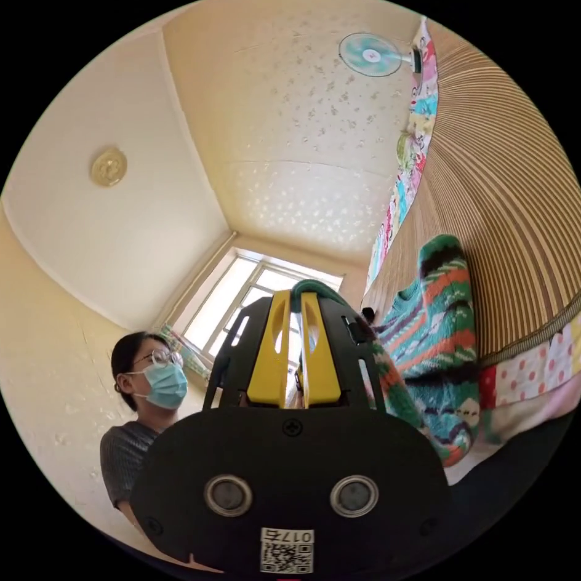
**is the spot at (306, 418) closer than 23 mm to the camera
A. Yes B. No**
B

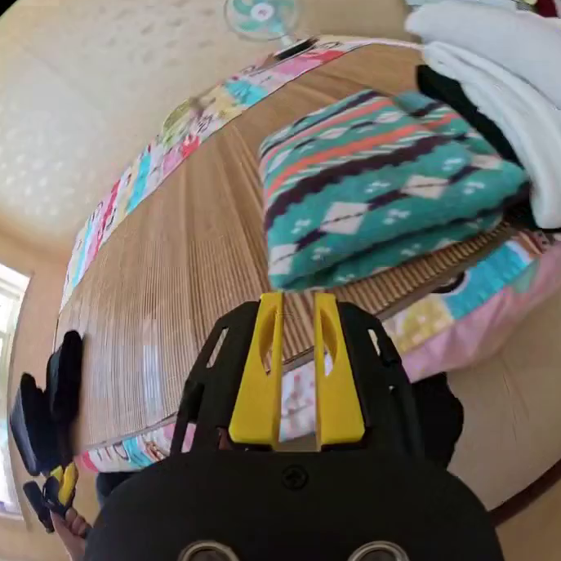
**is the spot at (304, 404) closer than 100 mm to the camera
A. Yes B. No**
B

